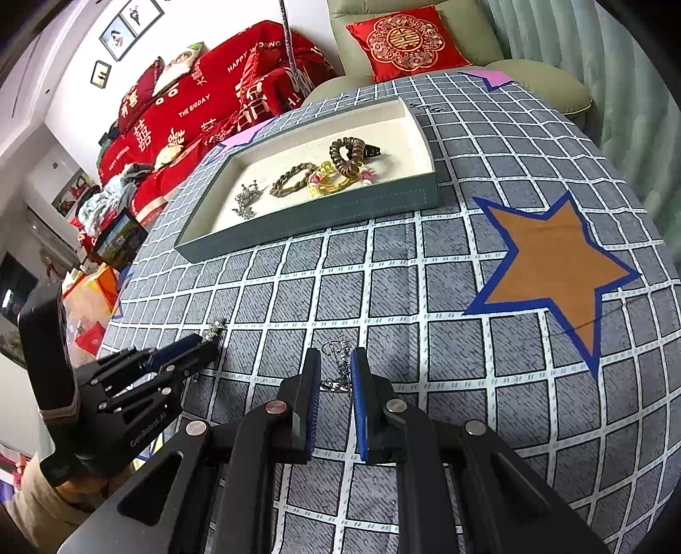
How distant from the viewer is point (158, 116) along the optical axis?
4.360 ft

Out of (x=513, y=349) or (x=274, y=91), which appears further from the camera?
(x=274, y=91)

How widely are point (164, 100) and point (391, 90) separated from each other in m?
1.895

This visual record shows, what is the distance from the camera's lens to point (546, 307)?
12.5cm

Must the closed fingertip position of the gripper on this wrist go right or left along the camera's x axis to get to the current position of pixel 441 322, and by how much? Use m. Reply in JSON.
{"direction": "right", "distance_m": 0.065}

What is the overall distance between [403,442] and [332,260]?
6.28 inches

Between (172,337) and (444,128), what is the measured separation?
40.1 cm

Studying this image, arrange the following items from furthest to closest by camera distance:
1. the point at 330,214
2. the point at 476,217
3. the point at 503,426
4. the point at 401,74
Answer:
the point at 401,74 > the point at 330,214 > the point at 476,217 > the point at 503,426

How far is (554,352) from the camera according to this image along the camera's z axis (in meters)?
0.110

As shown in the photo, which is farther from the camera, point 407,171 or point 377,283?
point 407,171

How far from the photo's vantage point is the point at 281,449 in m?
0.064

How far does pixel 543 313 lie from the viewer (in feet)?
0.407

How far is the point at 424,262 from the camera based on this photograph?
0.176m

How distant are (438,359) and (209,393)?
177 mm

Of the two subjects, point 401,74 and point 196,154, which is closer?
point 401,74

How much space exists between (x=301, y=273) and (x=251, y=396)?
10.4 cm

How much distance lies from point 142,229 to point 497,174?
2.863 feet

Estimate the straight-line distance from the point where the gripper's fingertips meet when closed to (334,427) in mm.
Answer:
46

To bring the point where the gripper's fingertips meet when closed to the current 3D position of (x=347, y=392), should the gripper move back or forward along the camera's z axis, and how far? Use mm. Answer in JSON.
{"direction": "forward", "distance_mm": 22}

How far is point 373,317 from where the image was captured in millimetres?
170

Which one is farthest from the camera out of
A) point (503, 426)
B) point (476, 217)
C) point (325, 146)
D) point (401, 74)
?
point (401, 74)

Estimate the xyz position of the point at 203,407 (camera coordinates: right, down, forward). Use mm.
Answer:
(-108, 96, 184)

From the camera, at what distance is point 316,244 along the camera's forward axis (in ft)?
0.737

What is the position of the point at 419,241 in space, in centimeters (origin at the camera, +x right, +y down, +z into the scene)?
(6.4, -3.7, 18.6)

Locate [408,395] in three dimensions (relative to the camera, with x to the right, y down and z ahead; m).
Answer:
(0.043, 0.059, 0.137)

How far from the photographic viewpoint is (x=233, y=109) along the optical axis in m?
1.275

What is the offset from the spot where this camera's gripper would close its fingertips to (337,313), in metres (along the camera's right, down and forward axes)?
(0.002, -0.021, 0.054)
